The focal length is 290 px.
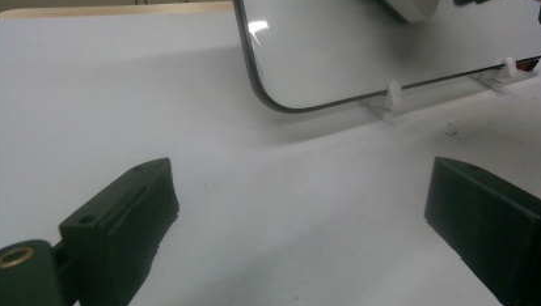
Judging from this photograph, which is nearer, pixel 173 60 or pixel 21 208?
pixel 21 208

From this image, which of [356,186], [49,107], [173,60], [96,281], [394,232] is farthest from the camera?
[173,60]

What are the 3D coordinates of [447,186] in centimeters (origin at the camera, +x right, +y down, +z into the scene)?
(5.3, 1.0, 8.4)

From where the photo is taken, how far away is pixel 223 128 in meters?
0.223

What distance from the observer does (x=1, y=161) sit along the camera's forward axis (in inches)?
7.06

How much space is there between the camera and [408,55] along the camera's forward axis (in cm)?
24.2

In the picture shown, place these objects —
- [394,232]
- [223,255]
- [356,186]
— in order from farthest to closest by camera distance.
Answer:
[356,186] → [394,232] → [223,255]

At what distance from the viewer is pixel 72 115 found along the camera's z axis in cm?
21.4

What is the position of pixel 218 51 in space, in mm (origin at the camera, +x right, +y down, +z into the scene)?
(-57, -110, 308)

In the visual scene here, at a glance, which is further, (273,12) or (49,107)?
(49,107)

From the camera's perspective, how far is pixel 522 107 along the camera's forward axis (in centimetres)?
29.5

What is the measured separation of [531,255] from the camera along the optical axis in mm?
61

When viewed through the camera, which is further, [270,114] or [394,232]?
[270,114]

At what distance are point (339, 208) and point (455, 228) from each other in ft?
0.332

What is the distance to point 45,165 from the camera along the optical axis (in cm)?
18.1

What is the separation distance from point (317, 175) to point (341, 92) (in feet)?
0.225

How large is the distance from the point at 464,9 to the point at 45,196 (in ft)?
1.215

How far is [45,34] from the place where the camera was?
0.290 metres

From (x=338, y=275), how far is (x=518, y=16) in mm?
344

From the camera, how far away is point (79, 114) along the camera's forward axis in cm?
21.7

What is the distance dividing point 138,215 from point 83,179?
13.3cm

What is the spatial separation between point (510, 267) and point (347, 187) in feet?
0.425

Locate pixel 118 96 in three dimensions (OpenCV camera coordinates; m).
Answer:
(-0.126, -0.047, 0.236)
